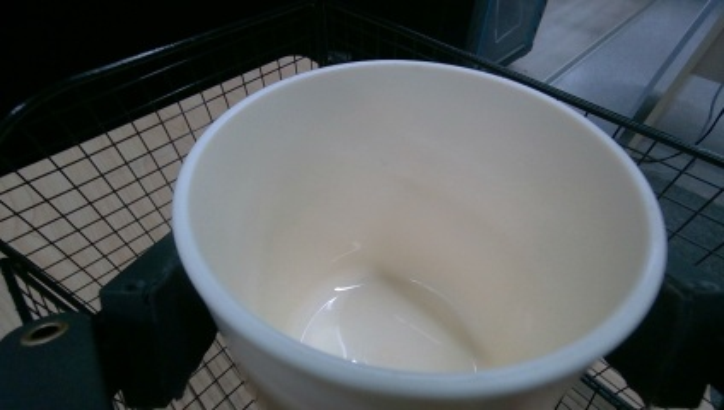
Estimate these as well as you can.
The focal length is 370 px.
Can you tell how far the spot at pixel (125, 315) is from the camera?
The spot at pixel (125, 315) sits 6.2 centimeters from the camera.
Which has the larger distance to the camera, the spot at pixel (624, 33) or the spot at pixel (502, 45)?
Comparing the spot at pixel (624, 33) with the spot at pixel (502, 45), the object at greater depth is the spot at pixel (624, 33).
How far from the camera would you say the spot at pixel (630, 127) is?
Relative to the camera, the spot at pixel (630, 127) sits at a depth of 14.2 centimeters.
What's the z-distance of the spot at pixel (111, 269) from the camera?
Judging by eye, the spot at pixel (111, 269) is 28.4 centimeters from the camera.
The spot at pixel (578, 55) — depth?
The z-distance from the camera to the spot at pixel (578, 55) is 173.5 centimeters.
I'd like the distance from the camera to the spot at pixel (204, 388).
The estimated depth of the spot at pixel (204, 388) from the camera is 22.6 centimeters.
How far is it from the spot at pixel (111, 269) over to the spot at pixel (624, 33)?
Going straight from the spot at pixel (111, 269) to the spot at pixel (624, 33) covers 239.9 centimeters.
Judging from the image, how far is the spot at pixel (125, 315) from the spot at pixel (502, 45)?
The straight-line distance between the spot at pixel (125, 315) and the spot at pixel (502, 45) is 168.5 centimeters.
